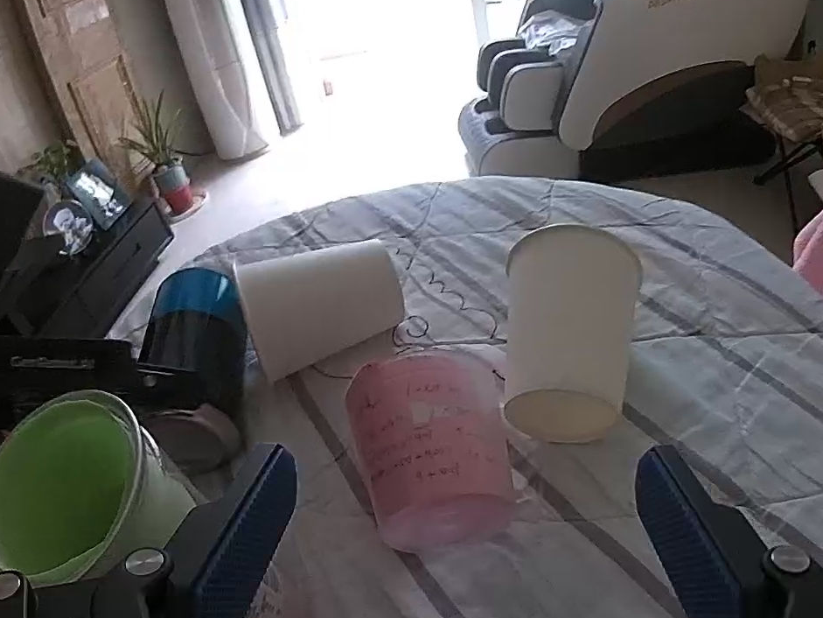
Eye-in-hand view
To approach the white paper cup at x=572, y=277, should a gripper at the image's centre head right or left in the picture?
Right
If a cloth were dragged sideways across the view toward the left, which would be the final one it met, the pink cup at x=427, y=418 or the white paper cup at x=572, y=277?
The pink cup
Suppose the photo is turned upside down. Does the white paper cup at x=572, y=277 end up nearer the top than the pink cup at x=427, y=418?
No
